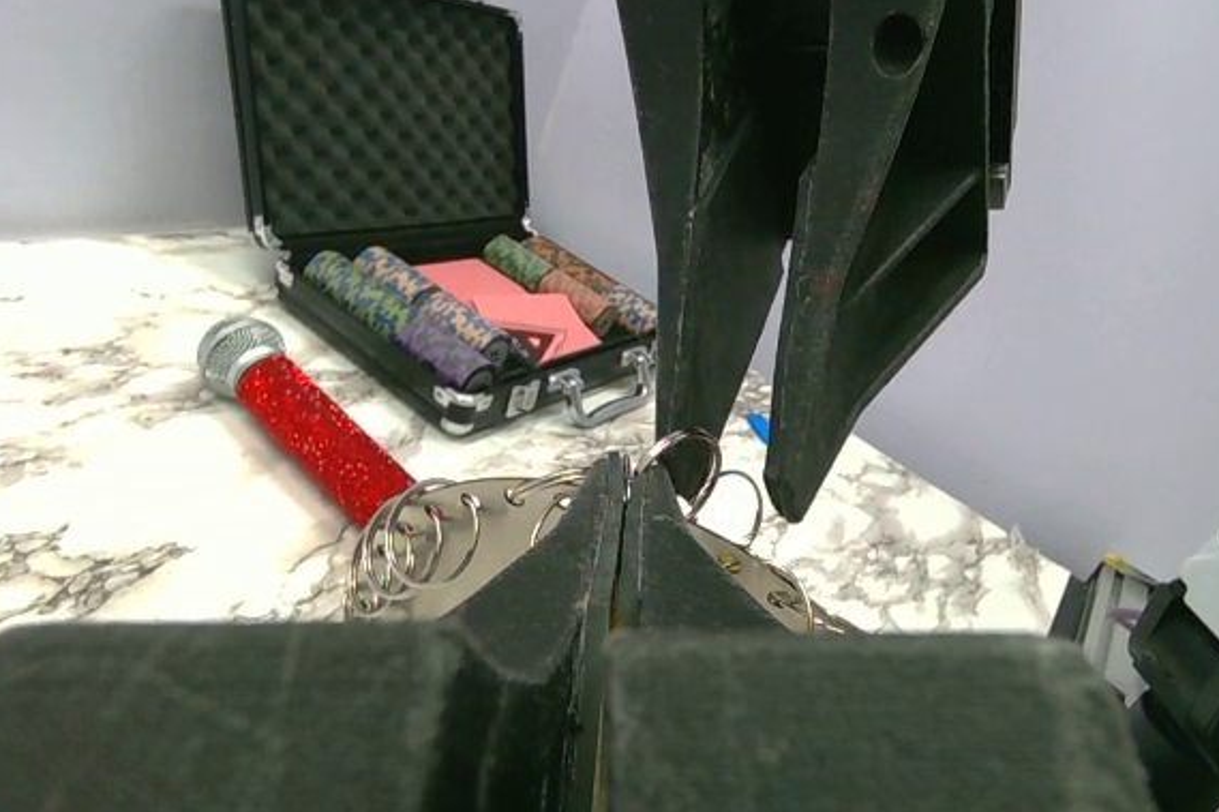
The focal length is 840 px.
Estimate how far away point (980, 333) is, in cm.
77.4
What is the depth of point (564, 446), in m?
0.61
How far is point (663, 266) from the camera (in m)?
0.16
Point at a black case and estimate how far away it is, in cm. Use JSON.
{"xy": [378, 91], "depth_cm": 69.6}
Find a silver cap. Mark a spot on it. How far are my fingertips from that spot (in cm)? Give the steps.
Where the fingertips would meet: pixel (631, 484), depth ~ 14.9 cm
Silver cap: pixel (241, 341), depth ~ 49.9 cm
Ahead = object depth - fingertip depth = 49.9 - 14.9 = 35.0 cm
Right of the fingertips ~ -24.9 cm
Down from the fingertips ~ -4.1 cm
Distance = sqrt(ahead**2 + right**2 + down**2) = sqrt(35.0**2 + (-24.9)**2 + (-4.1)**2) = 43.1 cm
